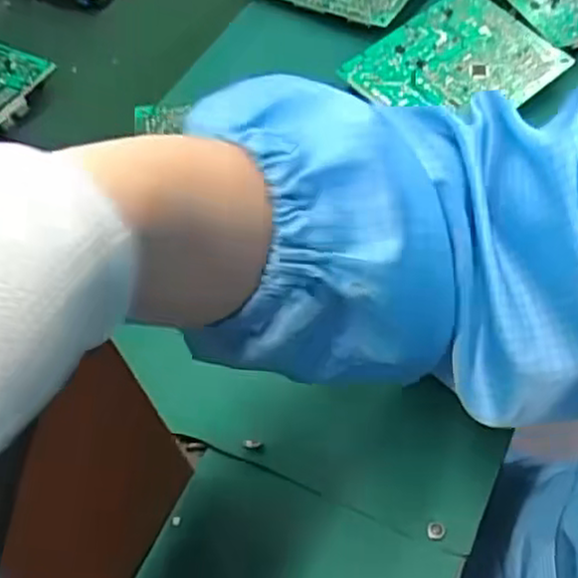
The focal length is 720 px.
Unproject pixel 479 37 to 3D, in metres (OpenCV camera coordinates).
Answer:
(0.149, -0.196, 0.556)

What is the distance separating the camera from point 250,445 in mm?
398

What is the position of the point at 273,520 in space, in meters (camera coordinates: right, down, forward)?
(-0.007, 0.121, 0.377)

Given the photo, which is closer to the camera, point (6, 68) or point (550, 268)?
point (550, 268)

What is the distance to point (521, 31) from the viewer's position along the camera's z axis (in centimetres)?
55.1

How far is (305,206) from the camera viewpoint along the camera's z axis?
0.240 meters

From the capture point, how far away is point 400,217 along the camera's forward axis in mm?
251

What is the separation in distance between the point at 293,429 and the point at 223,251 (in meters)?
0.199

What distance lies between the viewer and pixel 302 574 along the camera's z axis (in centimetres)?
35.8

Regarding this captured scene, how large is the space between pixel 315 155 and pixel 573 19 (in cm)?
42.3

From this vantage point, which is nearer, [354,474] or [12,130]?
[354,474]

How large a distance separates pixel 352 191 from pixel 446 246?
55mm

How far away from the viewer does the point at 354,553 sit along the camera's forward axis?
361 mm

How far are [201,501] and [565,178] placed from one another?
0.249 meters

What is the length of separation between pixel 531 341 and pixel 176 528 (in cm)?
20.6

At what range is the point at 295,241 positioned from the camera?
0.783ft

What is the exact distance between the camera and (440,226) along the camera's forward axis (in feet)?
0.896

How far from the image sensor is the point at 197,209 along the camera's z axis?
210 mm

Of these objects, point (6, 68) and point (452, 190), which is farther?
point (6, 68)

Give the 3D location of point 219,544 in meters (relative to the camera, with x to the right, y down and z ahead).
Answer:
(-0.034, 0.130, 0.370)

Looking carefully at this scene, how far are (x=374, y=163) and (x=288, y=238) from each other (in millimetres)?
41

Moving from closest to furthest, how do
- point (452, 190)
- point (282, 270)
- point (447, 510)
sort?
point (282, 270), point (452, 190), point (447, 510)

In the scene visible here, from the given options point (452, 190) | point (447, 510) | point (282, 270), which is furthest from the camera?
point (447, 510)
